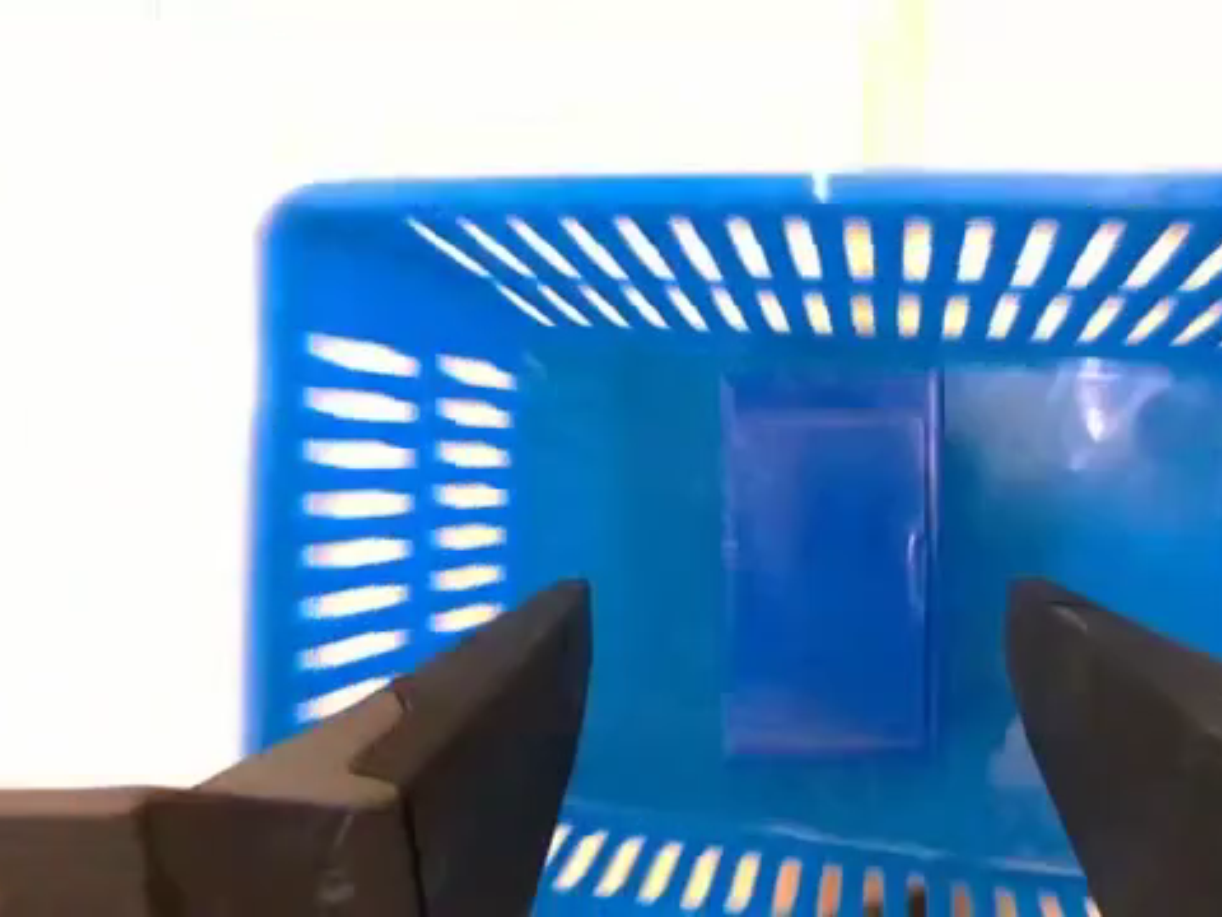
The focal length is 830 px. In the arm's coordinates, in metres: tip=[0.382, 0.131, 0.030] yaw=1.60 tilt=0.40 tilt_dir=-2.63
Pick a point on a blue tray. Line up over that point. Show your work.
Blue tray: pixel (342, 510)
Spot straight below the gripper: (829, 570)
Gap right in the picture ≈ -0.068 m
Gap up in the picture ≈ 0.013 m
Picture right, in the arm's axes = (cos(yaw), sin(yaw)) = (cos(1.60), sin(1.60)) = (-0.029, 1.000)
Picture up, in the arm's axes = (-sin(yaw), cos(yaw)) = (-1.000, -0.029)
Move = gap right * picture right + gap up * picture up = -0.068 * (-0.029, 1.000) + 0.013 * (-1.000, -0.029) = (-0.011, -0.068) m
Goal = tip + move = (0.382, 0.131) + (-0.011, -0.068) = (0.371, 0.063) m
Distance to move = sqrt((-0.011)^2 + (-0.068)^2) = 0.069 m
Lined up before moving (within 0.02 m)? 0.069 >= 0.02, so no
